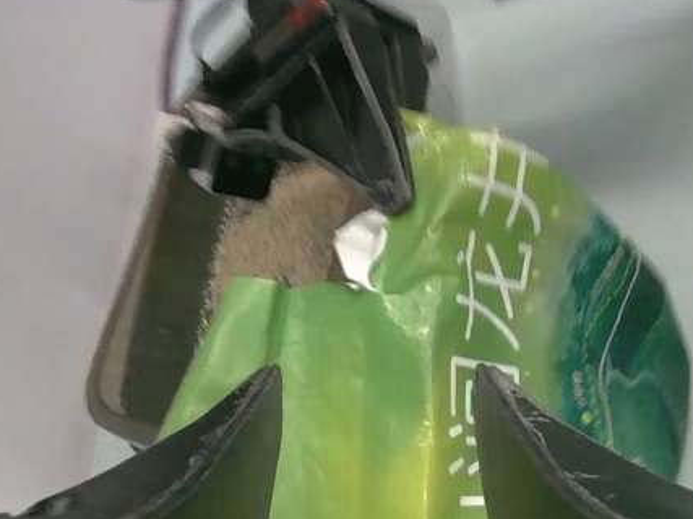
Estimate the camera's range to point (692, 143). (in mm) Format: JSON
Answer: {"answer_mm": 404}
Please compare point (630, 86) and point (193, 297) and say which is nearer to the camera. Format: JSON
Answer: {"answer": "point (630, 86)"}
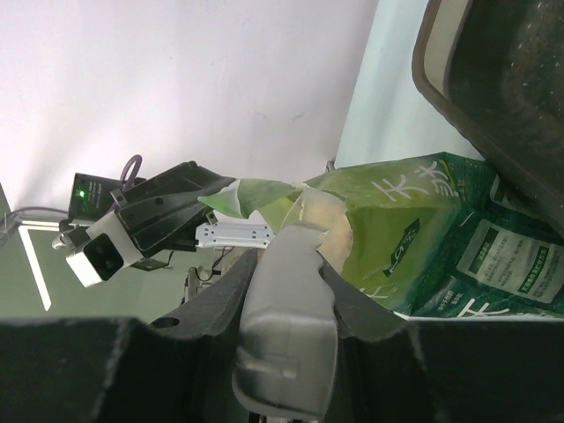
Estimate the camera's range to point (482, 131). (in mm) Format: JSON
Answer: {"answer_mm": 261}
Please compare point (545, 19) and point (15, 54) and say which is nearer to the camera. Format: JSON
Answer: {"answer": "point (545, 19)"}
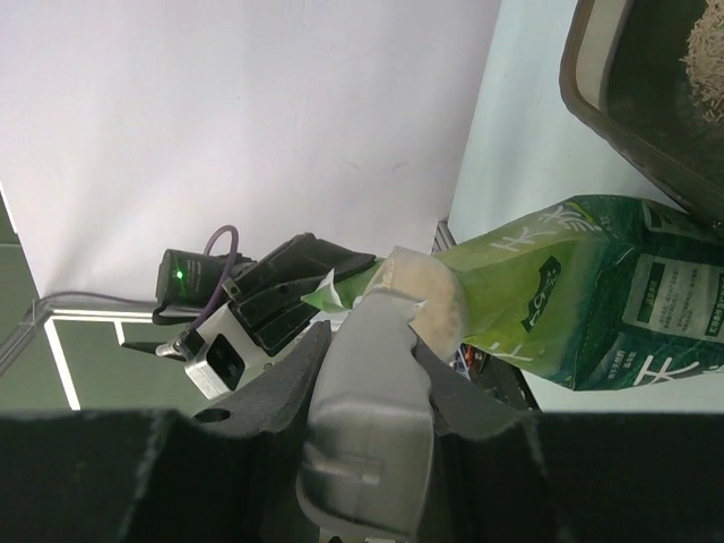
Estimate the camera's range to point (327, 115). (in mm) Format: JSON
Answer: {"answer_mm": 882}
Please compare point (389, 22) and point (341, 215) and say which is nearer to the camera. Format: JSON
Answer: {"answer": "point (389, 22)"}
